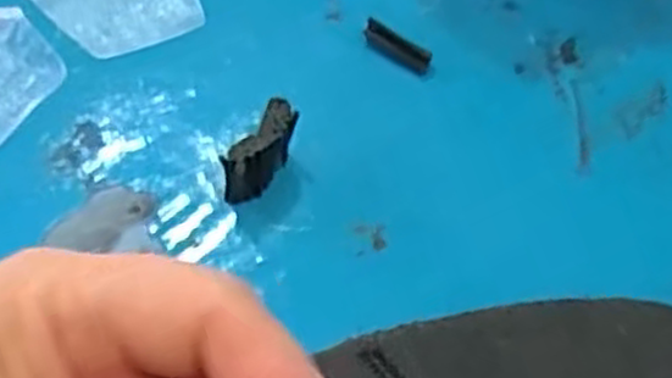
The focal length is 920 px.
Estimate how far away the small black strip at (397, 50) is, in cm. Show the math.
Endpoints: (364, 28), (430, 68)
True size ≈ 2.7 cm
Size in the image = √((430 − 364)² + (68 − 28)²) = 77 px
Distance from the camera = focal length × true size ÷ size in the image = 920 × 2.7 ÷ 77 = 32.3 cm
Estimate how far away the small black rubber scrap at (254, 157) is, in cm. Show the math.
Endpoints: (298, 112), (224, 197)
True size ≈ 3.6 cm
Size in the image = √((298 − 224)² + (197 − 112)²) = 113 px
Distance from the camera = focal length × true size ÷ size in the image = 920 × 3.6 ÷ 113 = 29.3 cm
